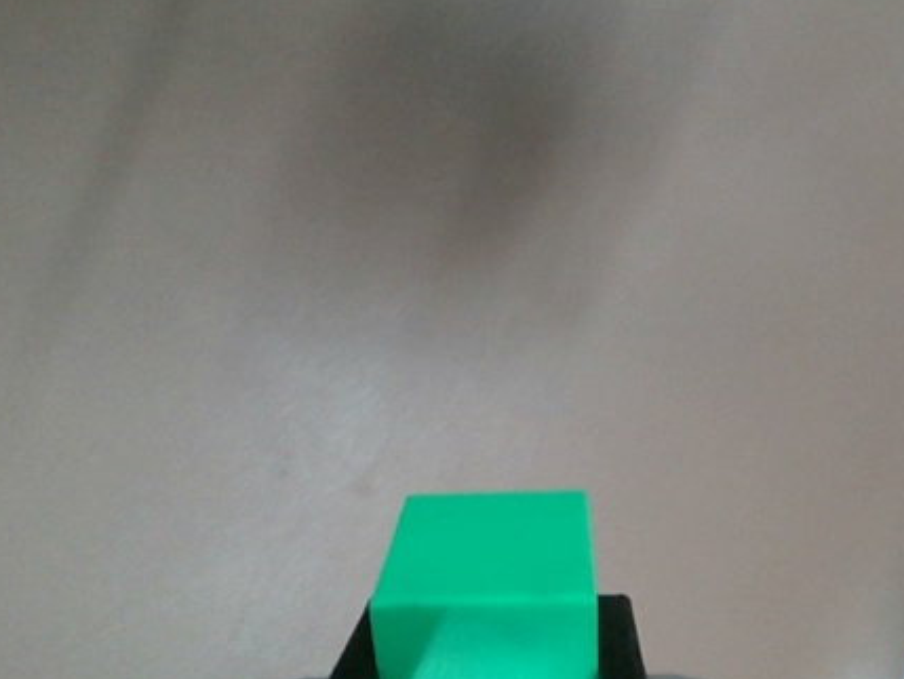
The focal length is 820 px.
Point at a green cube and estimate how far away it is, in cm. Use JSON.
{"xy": [485, 606], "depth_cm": 12.0}
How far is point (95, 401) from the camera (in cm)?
32.2
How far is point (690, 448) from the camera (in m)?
0.366
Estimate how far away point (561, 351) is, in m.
0.349
